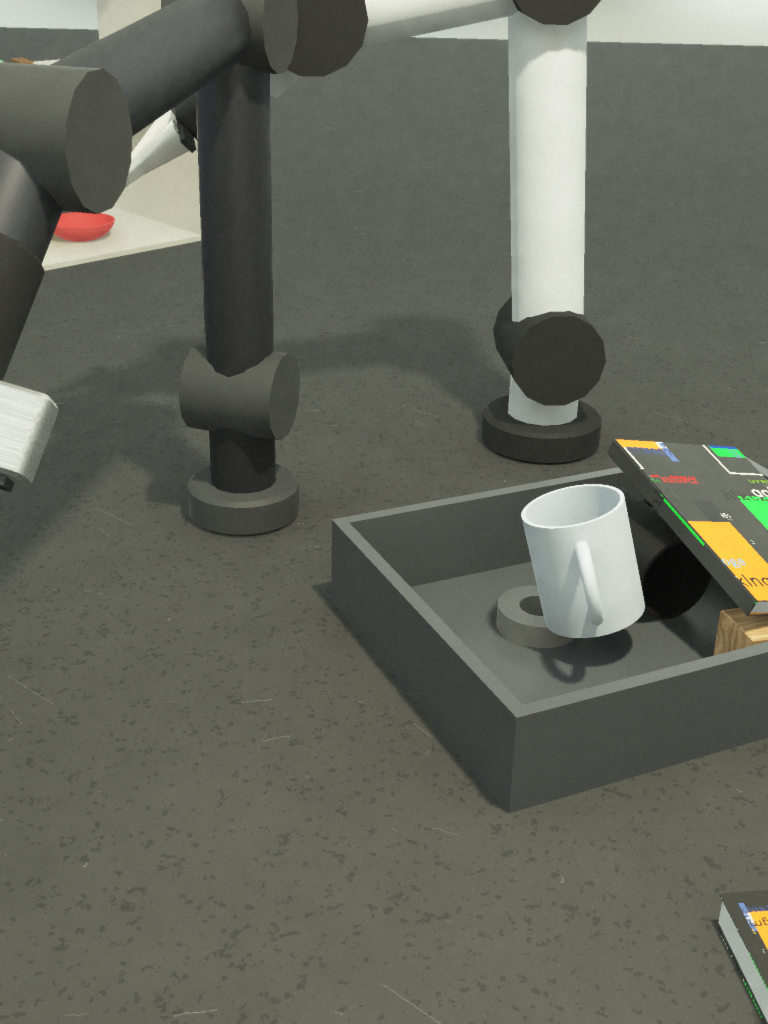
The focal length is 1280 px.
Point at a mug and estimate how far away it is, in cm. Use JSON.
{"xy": [584, 560], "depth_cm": 91.4}
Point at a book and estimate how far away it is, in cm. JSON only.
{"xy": [708, 509], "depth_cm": 102.1}
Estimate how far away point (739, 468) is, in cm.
110.4
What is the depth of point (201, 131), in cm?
105.0
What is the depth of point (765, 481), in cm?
110.0
